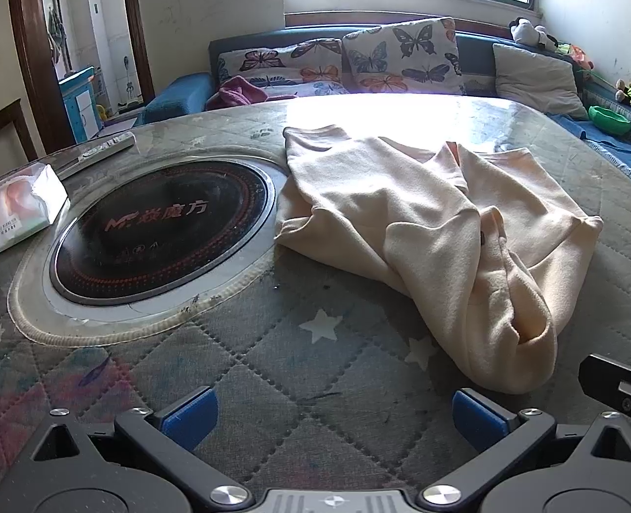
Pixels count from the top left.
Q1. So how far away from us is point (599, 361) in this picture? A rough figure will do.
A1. I'd estimate 11 centimetres.

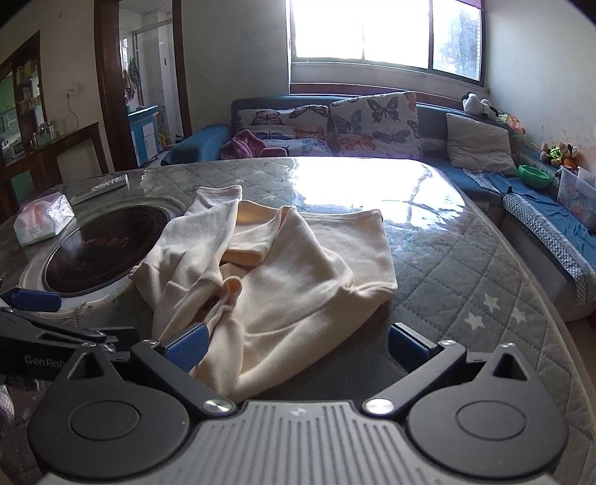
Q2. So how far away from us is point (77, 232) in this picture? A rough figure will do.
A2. I'd estimate 38 centimetres.

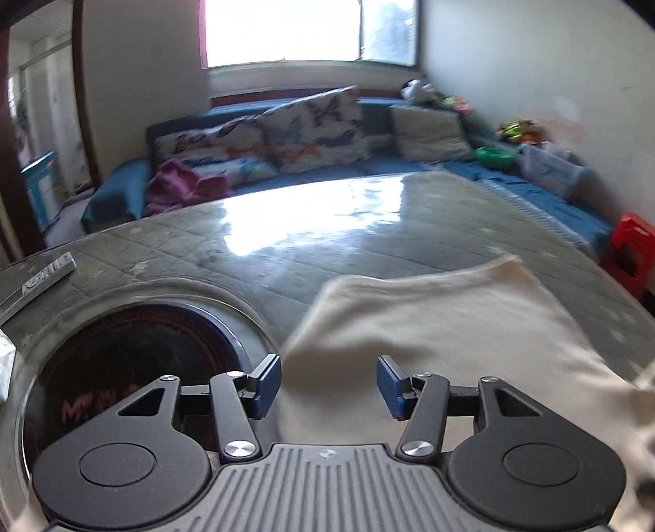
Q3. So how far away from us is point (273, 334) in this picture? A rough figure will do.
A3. I'd estimate 24 centimetres.

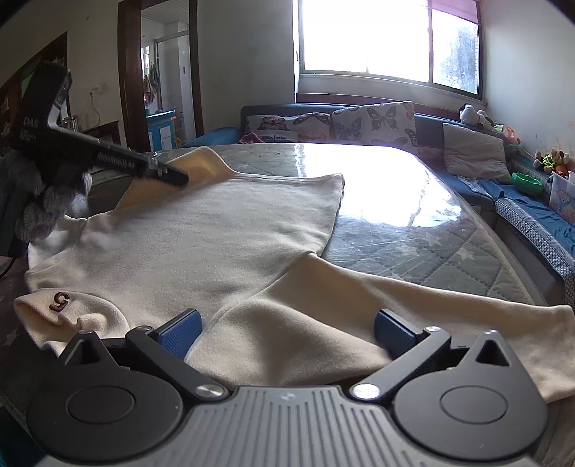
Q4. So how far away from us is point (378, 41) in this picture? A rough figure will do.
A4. I'd estimate 193 centimetres.

